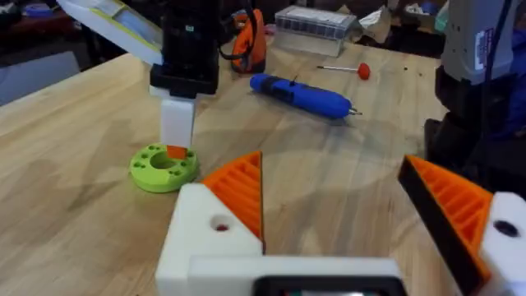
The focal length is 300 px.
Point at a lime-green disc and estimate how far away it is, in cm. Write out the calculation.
Pixel: (161, 173)
Edge pixels: (130, 162), (195, 176)
Size in pixels = √((195 − 130)² + (176 − 162)²) = 66 px
True size ≈ 8.9 cm
Depth = focal length × true size ÷ size in pixels = 300 × 8.9 ÷ 66 = 40.5 cm
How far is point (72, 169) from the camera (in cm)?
41.0
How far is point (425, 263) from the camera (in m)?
0.33
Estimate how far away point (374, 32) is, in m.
1.09
